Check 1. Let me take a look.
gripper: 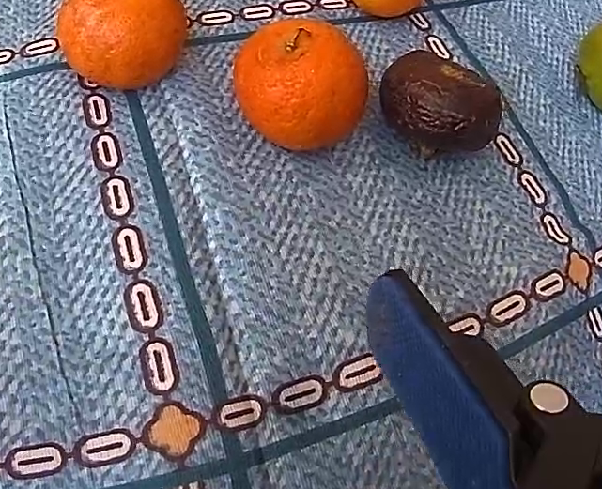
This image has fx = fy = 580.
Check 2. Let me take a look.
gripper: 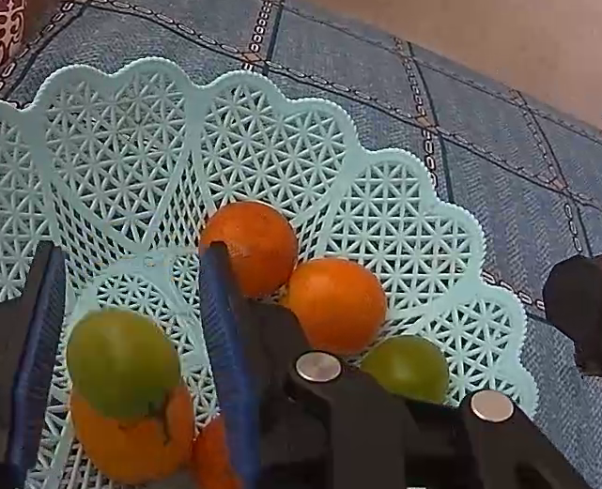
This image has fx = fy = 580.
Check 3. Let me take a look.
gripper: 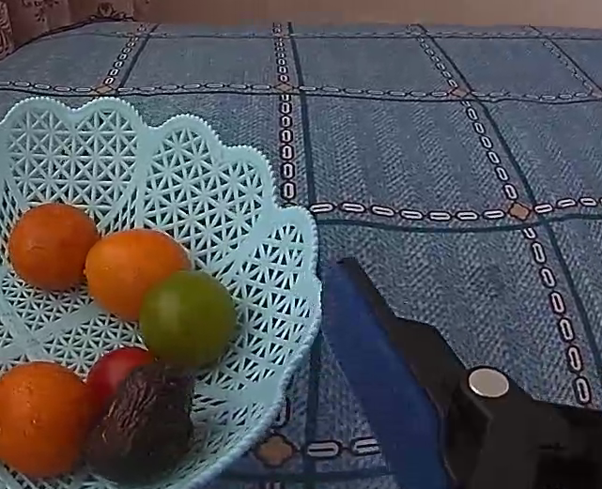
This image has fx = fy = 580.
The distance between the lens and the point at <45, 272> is 0.214 metres.
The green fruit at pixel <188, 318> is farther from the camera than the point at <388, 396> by 0.090 metres.
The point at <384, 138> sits 0.341 metres from the camera.
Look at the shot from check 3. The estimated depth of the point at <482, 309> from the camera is 0.247 metres.
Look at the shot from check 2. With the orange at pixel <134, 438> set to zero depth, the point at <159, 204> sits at 0.085 metres.
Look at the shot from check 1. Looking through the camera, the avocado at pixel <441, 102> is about 0.154 metres away.
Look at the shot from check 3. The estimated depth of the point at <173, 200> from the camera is 0.251 metres.
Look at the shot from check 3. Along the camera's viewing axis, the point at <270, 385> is 0.163 metres out.
